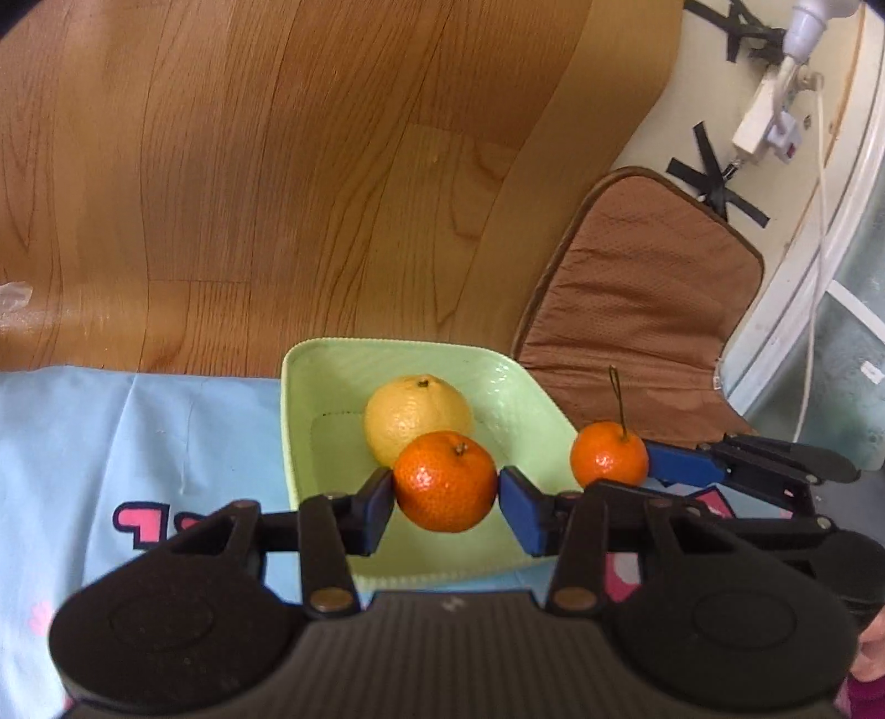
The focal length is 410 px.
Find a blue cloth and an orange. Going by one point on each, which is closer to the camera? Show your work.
Blue cloth: at (139, 455), depth: about 18.8 cm
Orange: at (443, 475), depth: about 13.8 cm
Compare the depths: 13.8 < 18.8
Closer to the camera: orange
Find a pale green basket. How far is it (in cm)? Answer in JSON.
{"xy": [330, 378], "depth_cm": 26.4}
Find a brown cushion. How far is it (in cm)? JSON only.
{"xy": [650, 283], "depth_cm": 38.0}
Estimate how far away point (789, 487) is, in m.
0.143
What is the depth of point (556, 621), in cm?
5.3
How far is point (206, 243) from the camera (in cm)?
24.9
